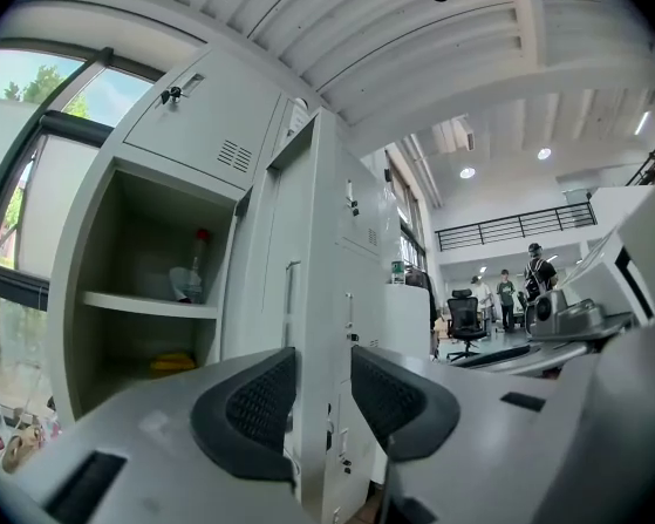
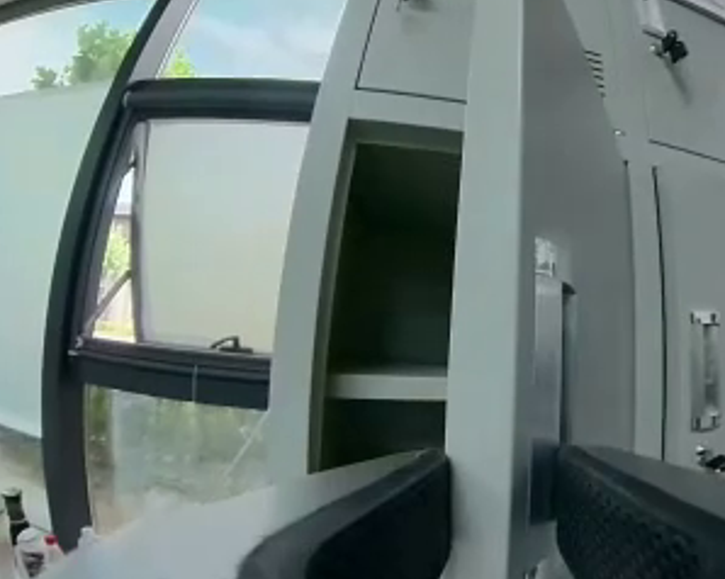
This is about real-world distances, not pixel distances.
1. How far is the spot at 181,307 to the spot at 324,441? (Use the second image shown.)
approx. 1041 mm
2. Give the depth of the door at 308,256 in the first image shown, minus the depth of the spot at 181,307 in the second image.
-1076 mm
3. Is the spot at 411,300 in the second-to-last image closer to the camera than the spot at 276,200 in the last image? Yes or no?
yes
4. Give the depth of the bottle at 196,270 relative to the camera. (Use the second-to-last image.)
approx. 468 mm
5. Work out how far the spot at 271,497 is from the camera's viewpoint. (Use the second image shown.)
approx. 75 mm
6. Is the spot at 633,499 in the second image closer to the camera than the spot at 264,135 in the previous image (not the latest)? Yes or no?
yes
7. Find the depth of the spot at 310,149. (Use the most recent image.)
approx. 297 mm
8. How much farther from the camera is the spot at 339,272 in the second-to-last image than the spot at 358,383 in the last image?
227 mm
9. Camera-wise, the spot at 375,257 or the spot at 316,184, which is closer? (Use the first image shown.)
the spot at 316,184
